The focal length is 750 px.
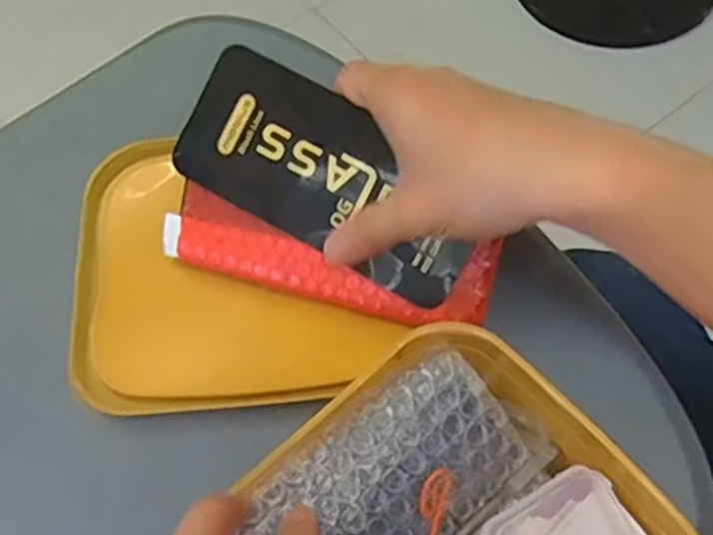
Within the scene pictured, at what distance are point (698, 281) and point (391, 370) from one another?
131 millimetres

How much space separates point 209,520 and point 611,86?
1.304m

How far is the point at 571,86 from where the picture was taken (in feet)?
4.525

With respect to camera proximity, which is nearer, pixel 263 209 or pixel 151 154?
pixel 263 209

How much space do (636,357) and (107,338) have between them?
0.277m

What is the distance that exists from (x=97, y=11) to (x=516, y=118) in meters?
1.489

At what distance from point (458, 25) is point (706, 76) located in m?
0.469

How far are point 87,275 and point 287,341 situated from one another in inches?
4.67

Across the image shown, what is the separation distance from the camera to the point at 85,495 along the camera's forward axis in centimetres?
36.6

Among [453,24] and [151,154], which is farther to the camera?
[453,24]

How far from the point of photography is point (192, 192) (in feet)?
1.296

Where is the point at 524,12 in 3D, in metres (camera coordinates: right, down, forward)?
(0.322, -0.488, 1.424)

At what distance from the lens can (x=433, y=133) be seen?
0.320 m

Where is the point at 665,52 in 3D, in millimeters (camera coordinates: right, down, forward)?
(561, -390, 1352)

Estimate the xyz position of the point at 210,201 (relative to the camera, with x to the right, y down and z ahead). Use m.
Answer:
(-0.077, -0.035, 0.393)

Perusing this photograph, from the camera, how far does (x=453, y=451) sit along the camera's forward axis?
31.5 cm

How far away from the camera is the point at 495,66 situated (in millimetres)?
1409

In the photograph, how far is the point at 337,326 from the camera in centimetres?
39.1

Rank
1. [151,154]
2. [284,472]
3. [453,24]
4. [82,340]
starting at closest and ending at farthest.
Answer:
1. [284,472]
2. [82,340]
3. [151,154]
4. [453,24]

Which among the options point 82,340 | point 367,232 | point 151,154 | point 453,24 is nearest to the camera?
point 367,232

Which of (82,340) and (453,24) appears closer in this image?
(82,340)

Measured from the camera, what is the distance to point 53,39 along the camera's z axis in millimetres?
1547

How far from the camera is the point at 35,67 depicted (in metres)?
1.527
